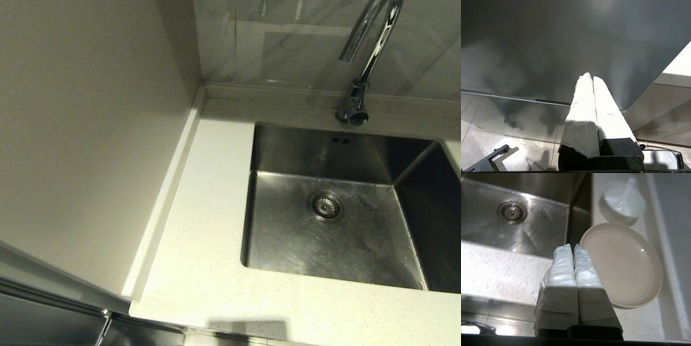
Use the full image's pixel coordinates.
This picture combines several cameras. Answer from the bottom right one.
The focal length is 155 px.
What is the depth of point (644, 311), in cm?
32.0
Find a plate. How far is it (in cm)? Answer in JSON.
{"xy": [621, 264], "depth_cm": 35.1}
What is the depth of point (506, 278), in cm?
29.3
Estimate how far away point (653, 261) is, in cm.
35.3
